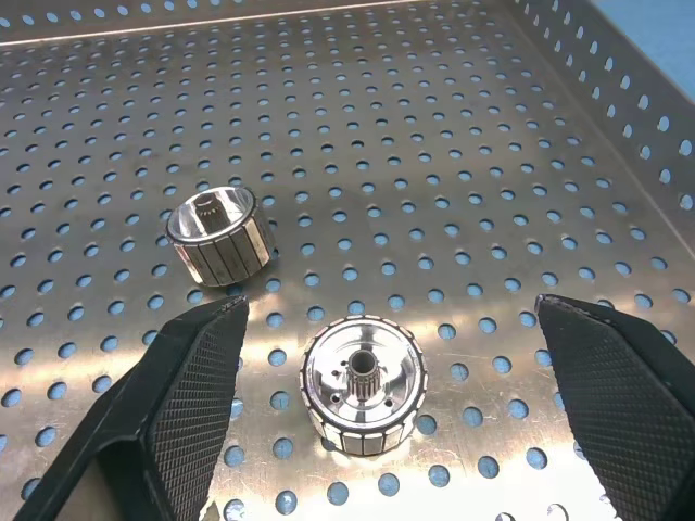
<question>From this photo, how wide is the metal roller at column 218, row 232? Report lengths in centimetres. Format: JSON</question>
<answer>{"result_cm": 4}</answer>
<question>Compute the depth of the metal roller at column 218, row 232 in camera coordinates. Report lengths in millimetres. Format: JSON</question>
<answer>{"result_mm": 199}</answer>
